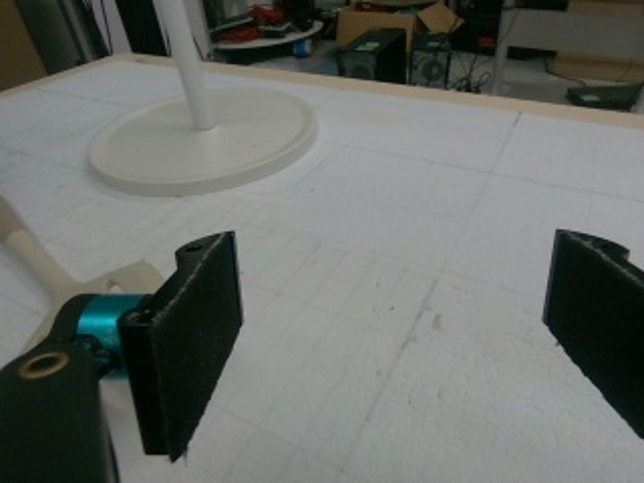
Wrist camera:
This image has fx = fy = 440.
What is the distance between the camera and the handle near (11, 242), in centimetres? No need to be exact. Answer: Maybe 31 centimetres.
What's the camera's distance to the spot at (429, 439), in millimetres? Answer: 176 millimetres, roughly.
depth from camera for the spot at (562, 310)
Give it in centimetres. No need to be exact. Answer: The depth is 9 centimetres.
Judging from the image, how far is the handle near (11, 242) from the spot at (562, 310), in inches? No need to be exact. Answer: ~13 inches
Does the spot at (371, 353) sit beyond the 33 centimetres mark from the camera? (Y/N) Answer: N
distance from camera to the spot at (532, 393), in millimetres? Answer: The spot at (532, 393) sits about 186 millimetres away.
